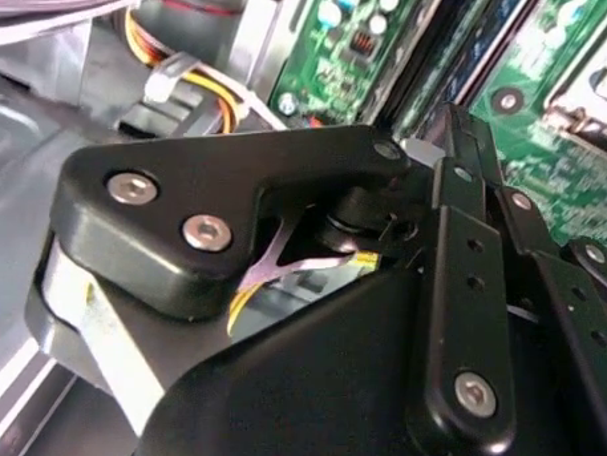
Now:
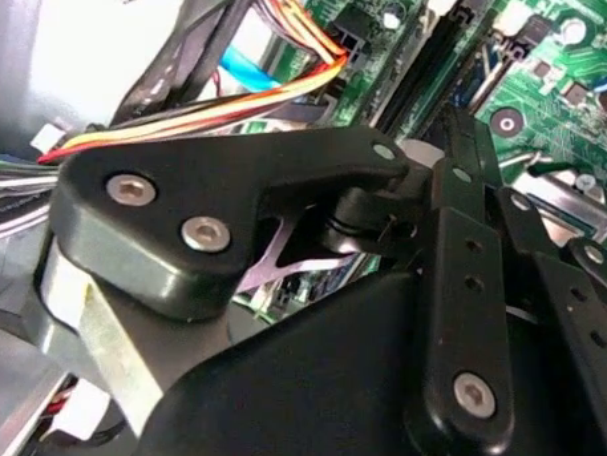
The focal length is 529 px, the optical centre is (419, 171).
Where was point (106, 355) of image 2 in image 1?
on the gripper
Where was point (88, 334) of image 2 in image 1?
on the gripper
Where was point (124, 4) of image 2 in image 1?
out of view
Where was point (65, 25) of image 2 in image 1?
out of view
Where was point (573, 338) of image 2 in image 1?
on the gripper
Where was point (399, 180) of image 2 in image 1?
on the gripper
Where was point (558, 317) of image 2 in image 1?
on the gripper
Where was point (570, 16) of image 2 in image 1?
out of view
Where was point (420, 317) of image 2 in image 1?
on the gripper
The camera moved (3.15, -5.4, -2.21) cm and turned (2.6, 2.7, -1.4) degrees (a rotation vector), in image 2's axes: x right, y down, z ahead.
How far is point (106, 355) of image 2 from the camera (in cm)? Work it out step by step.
Same point in image 1: it moves with the camera, so can't triangulate
Depth ~ 7.1 cm
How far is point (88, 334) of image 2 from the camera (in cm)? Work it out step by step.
Same point in image 1: it moves with the camera, so can't triangulate
Depth ~ 7.5 cm
